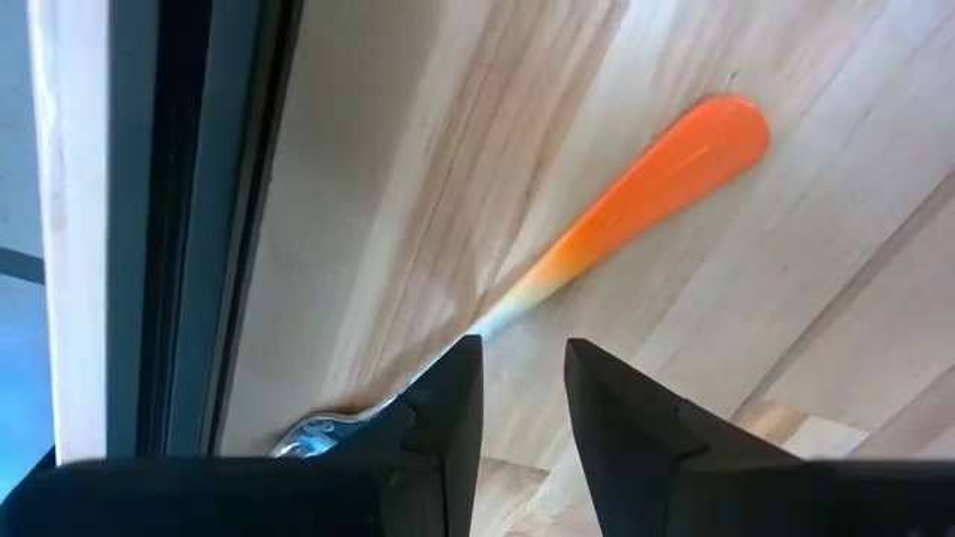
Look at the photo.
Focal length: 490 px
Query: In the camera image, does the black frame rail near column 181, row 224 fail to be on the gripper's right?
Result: yes
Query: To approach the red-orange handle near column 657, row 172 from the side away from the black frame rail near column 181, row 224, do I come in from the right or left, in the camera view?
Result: right
